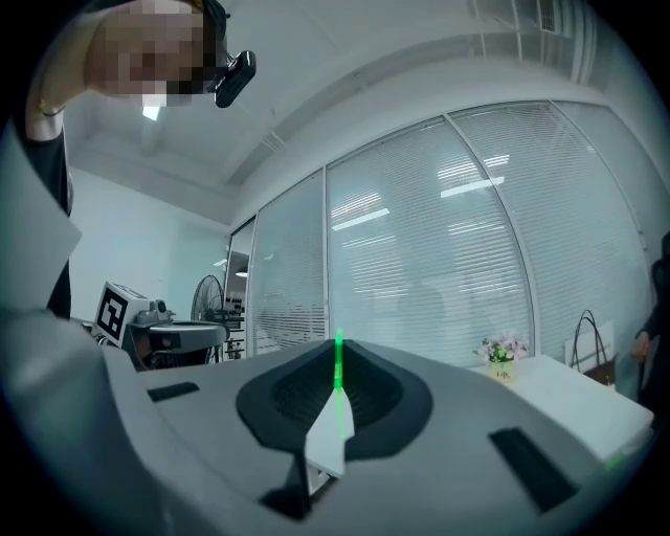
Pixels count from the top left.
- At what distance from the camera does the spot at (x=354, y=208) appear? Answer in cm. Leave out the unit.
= 99.6
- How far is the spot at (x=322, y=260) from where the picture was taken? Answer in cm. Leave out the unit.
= 104.4
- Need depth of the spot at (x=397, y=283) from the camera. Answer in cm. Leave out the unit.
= 77.3
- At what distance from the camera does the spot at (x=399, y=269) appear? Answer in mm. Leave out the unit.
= 779
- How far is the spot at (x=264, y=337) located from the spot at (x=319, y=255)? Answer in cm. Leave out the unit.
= 88.5
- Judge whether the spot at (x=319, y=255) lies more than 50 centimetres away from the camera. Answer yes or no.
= yes
